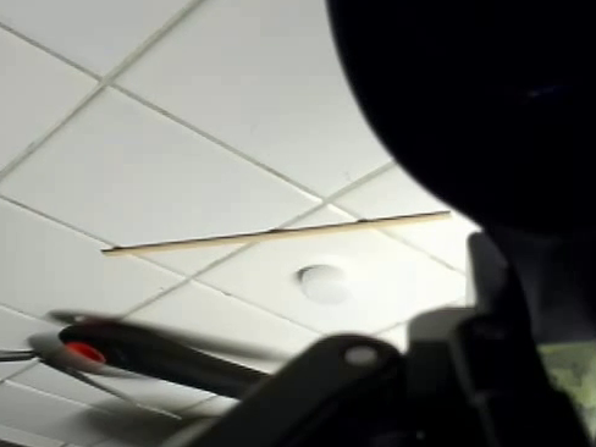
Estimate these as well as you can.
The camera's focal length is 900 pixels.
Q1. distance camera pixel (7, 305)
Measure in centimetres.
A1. 55 centimetres

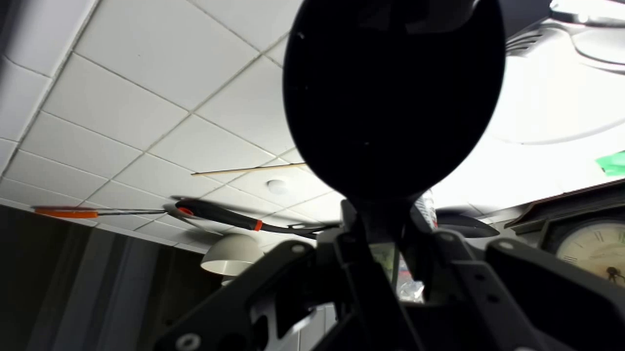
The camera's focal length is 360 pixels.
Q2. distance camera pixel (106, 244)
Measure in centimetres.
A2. 179 centimetres

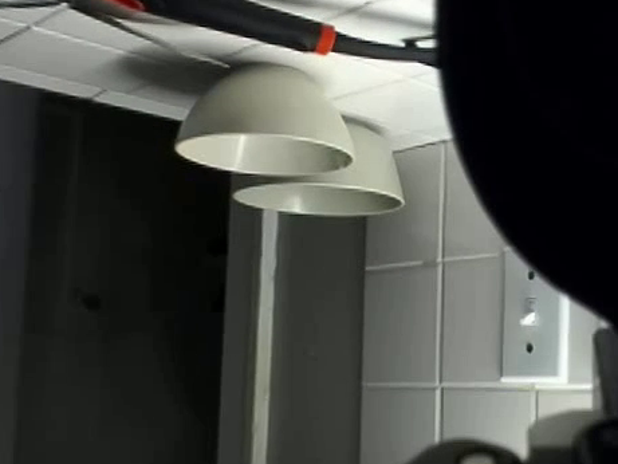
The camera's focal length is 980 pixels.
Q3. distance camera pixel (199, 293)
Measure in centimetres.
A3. 317 centimetres

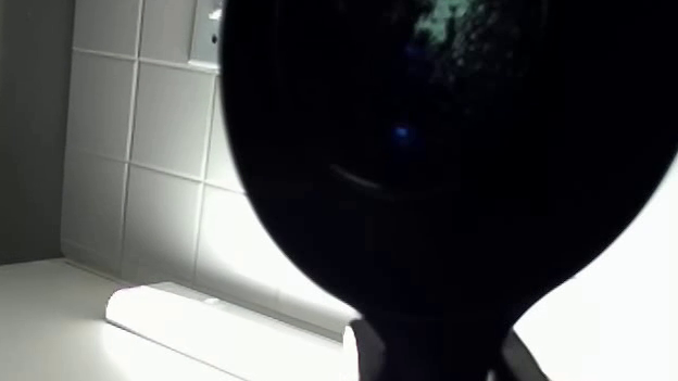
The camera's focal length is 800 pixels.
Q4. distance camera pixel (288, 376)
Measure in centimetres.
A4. 68 centimetres

